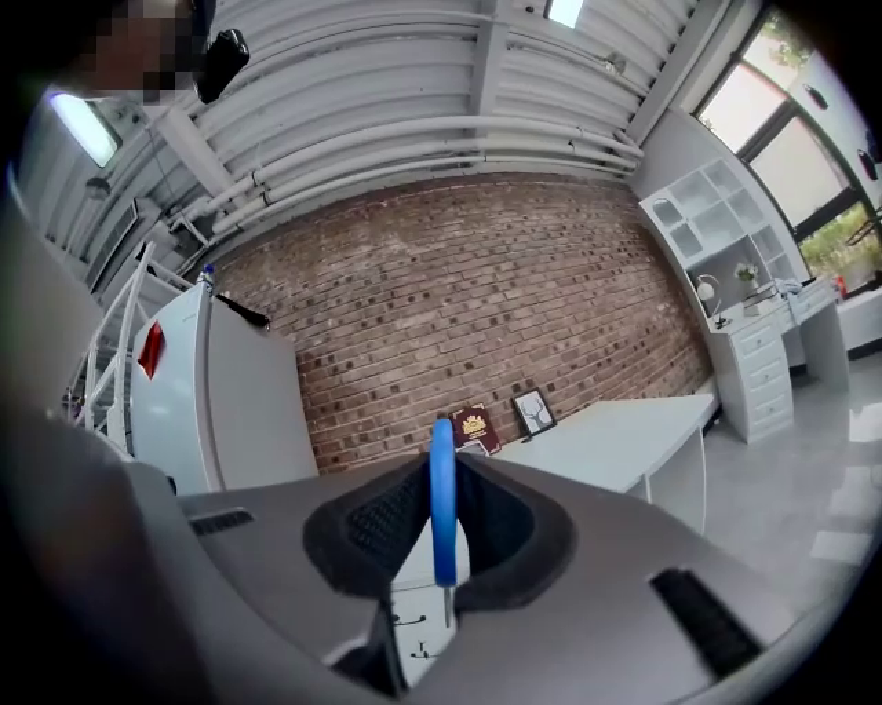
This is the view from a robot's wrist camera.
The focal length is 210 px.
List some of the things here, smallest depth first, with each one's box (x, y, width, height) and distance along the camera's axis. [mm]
dark red book: [451, 405, 49, 49], 862 mm
black picture frame: [511, 388, 46, 53], 876 mm

